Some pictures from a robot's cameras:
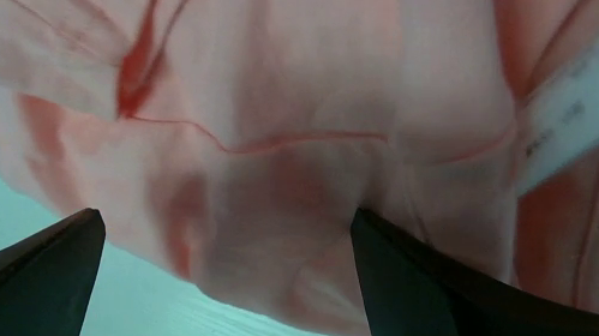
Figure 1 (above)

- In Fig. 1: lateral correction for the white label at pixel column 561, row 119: 7 cm right
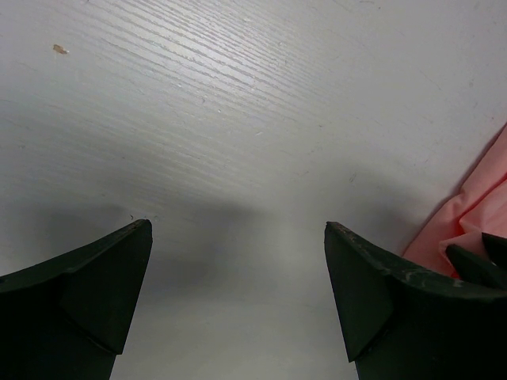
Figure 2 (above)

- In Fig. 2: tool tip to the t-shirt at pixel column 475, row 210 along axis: 7 cm
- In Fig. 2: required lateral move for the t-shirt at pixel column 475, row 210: right
